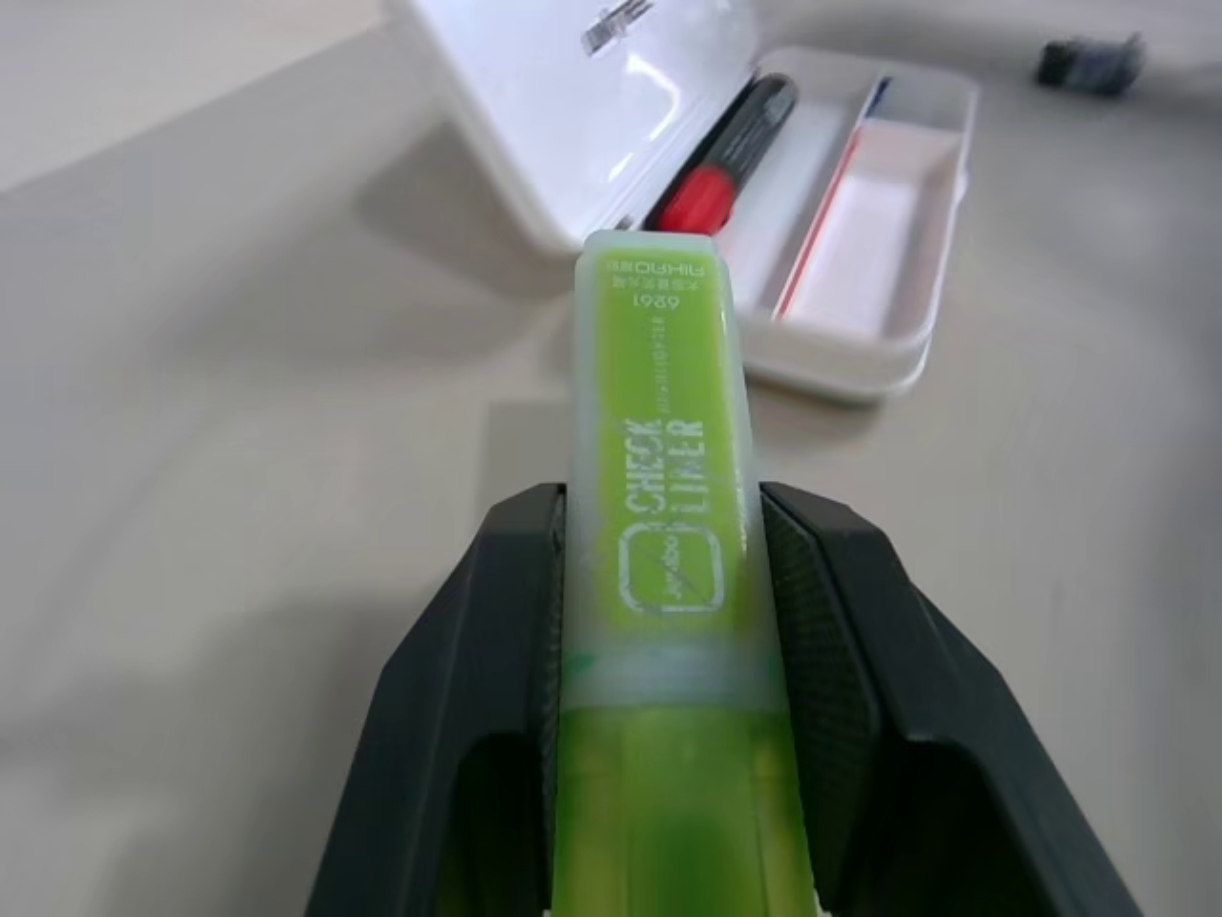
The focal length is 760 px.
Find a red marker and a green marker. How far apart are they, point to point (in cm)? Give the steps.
Red marker: pixel (701, 205), depth ≈ 22.3 cm
Green marker: pixel (676, 793), depth ≈ 7.1 cm
Gap across the image ≈ 10.9 cm
Depth gap = 22.3 - 7.1 = 15.2 cm
Distance = √(gap across the image² + depth gap²) = √(10.9² + 15.2²) = 18.7 cm
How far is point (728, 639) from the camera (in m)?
0.080
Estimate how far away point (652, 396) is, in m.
0.102
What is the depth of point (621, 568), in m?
0.084
